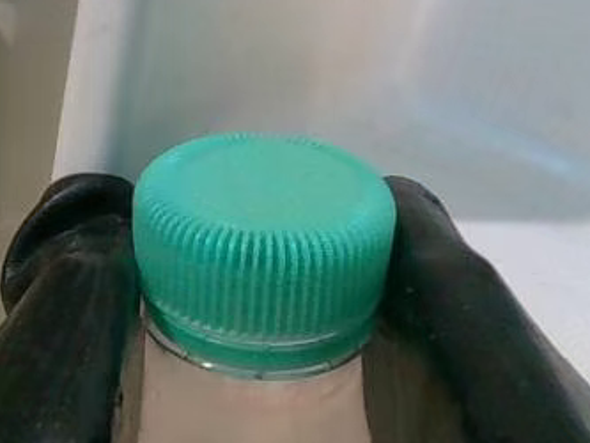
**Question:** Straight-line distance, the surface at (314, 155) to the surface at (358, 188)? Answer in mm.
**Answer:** 11 millimeters

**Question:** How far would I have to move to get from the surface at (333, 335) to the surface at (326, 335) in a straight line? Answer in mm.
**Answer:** 1 millimeter

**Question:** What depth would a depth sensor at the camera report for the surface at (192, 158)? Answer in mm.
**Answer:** 90 millimeters

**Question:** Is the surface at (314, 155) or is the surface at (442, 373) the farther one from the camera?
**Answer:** the surface at (314, 155)

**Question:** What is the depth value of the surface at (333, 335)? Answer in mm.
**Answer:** 80 millimeters

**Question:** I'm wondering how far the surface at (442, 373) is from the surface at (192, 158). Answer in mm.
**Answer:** 41 millimeters

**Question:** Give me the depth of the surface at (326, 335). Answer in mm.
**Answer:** 79 millimeters

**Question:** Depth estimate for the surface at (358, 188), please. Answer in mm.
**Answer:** 86 millimeters

